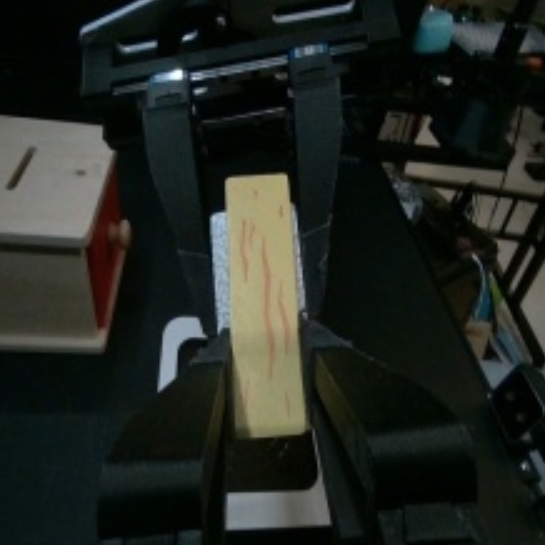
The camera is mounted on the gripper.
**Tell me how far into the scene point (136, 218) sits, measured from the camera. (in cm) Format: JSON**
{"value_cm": 47.8}

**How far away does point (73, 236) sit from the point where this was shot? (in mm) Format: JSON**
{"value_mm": 295}

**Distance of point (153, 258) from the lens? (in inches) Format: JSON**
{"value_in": 17.3}

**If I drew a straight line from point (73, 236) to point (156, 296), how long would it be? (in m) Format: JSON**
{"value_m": 0.121}

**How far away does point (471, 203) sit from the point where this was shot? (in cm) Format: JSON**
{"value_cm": 91.6}

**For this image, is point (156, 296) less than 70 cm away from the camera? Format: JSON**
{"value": true}

